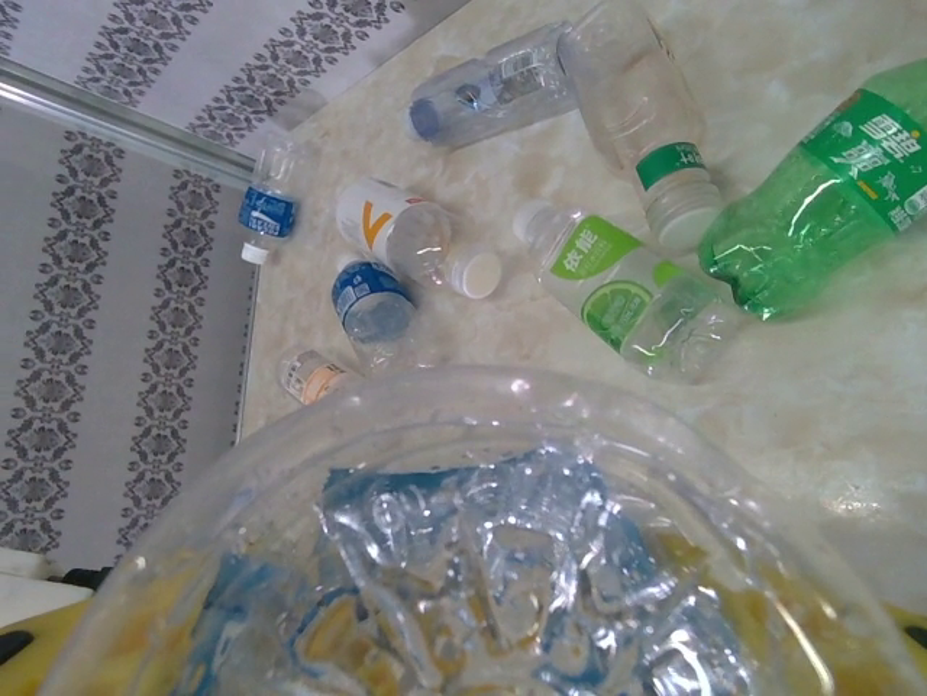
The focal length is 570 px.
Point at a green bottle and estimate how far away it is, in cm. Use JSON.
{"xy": [826, 189], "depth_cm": 24.6}
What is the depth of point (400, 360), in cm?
53.4
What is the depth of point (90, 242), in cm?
73.9
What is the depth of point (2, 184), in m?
0.678
